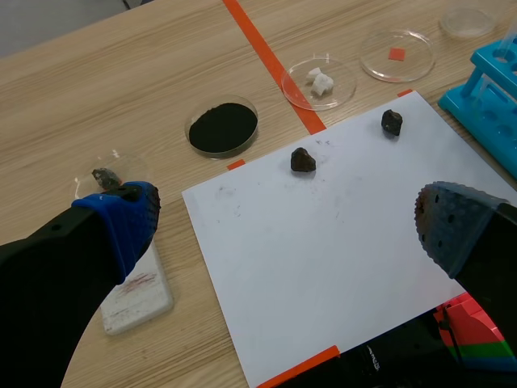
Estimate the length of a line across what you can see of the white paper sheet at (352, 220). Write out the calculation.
Physical size ≈ 21.1 cm
Edges: (315, 135), (398, 324)
Size in pixels = √((398 − 315)² + (324 − 135)²) = 206 px
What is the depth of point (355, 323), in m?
0.267
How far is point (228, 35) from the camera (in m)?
0.475
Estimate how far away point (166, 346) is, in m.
0.279
